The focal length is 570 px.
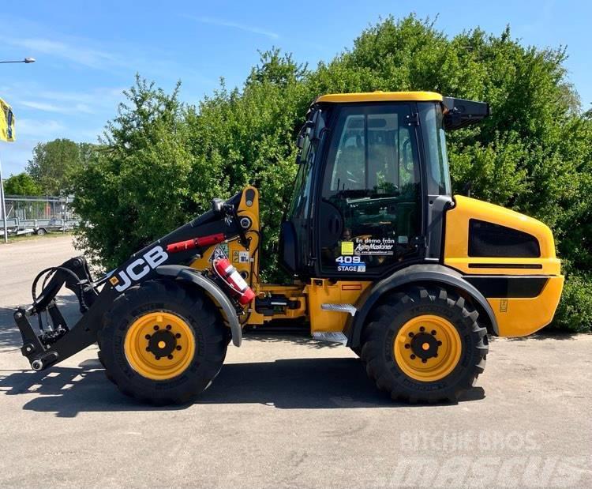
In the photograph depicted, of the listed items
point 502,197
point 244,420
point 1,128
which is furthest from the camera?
point 1,128

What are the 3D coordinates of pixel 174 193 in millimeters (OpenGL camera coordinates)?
(-1688, 715, -7961)

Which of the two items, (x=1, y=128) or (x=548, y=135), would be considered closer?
(x=548, y=135)

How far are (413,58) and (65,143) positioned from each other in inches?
3098

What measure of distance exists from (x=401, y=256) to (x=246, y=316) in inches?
64.0

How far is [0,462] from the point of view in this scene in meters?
3.96

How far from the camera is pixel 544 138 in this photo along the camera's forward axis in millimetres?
8672

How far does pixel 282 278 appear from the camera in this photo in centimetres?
786

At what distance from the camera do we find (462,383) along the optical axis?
16.8 ft

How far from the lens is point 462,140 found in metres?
8.62

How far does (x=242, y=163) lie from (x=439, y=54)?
3.86 meters

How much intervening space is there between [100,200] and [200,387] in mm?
5021

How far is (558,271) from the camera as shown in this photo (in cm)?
538

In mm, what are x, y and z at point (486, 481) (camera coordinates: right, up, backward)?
(1235, -1534, -3701)

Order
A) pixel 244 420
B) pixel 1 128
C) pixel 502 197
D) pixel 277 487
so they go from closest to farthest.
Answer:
pixel 277 487 → pixel 244 420 → pixel 502 197 → pixel 1 128

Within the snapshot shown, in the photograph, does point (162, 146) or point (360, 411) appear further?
point (162, 146)

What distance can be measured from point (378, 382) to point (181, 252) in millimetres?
2225

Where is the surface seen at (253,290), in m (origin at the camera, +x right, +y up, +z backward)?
(-0.43, -0.46, -5.79)

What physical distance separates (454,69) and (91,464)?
7769 mm

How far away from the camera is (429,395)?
511 cm

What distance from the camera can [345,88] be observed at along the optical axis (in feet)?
30.0

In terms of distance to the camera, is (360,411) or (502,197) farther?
(502,197)

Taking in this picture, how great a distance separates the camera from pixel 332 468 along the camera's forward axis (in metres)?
3.88
